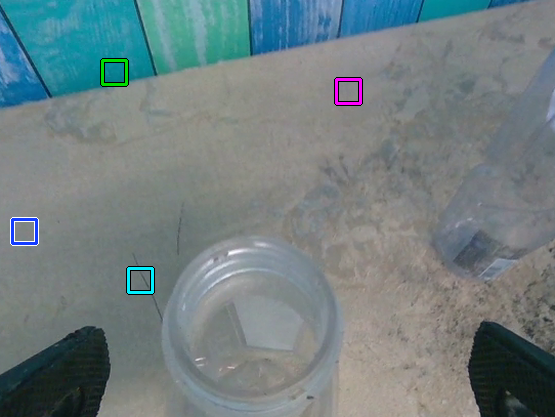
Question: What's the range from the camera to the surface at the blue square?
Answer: 27.4 cm

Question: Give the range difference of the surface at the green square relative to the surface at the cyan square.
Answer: 10.9 cm

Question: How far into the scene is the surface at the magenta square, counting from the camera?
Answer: 35.4 cm

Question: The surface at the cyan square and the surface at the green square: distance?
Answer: 21.1 cm

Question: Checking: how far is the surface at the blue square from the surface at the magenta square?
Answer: 27.7 cm

